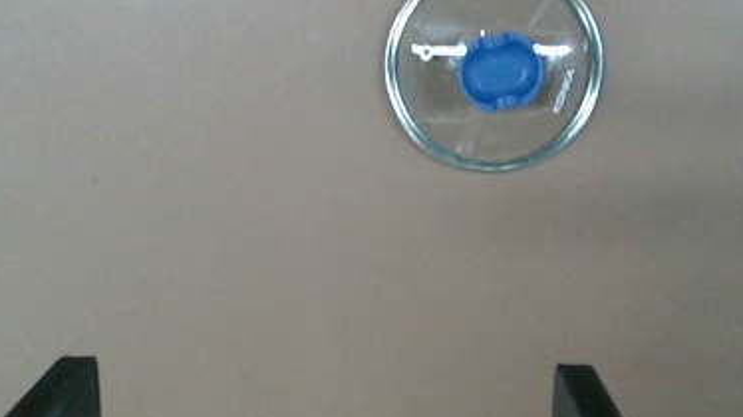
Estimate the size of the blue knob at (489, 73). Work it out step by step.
True span ~ 6.1 cm
Opposite edges: (459, 80), (541, 64)
Span in pixels = sqrt((541 - 459)**2 + (80 - 64)**2) = 84 px
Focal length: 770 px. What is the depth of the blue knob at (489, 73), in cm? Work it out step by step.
Depth = focal length * true span / span in pixels = 770 * 6.1 / 84 = 55.9 cm
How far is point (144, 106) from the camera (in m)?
0.643
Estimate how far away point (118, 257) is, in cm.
66.3
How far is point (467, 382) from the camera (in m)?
0.663
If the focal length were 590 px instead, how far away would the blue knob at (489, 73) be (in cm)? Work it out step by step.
Depth = focal length * true span / span in pixels = 590 * 6.1 / 84 = 42.8 cm
